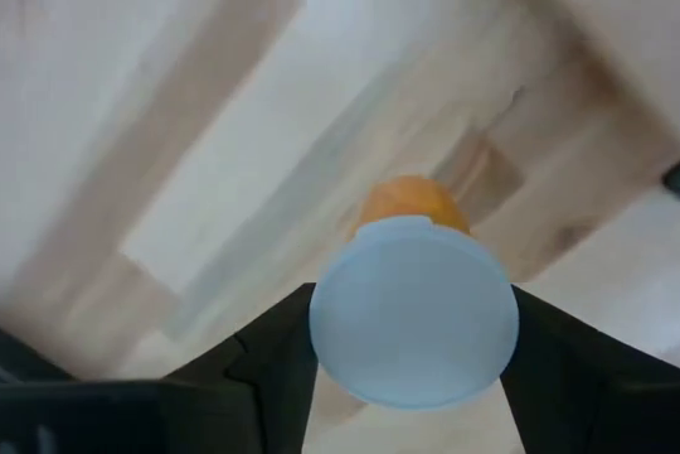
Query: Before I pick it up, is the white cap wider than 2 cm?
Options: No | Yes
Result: Yes
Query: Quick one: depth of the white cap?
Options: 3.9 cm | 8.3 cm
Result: 8.3 cm
